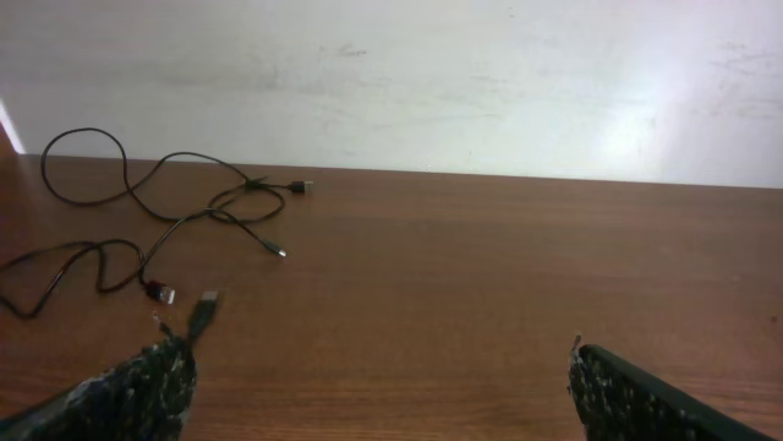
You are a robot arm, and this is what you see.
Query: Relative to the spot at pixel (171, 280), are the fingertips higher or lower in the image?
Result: In the image, the fingertips appear lower than the spot at pixel (171, 280).
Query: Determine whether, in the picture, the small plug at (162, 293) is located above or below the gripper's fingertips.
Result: The small plug at (162, 293) appears above the gripper's fingertips in the picture.
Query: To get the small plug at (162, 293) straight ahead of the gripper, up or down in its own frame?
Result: The gripper should go down.
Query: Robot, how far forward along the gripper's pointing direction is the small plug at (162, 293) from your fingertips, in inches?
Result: 8.4 inches forward.
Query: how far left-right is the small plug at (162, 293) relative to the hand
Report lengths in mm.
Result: 203 millimetres left, roughly.
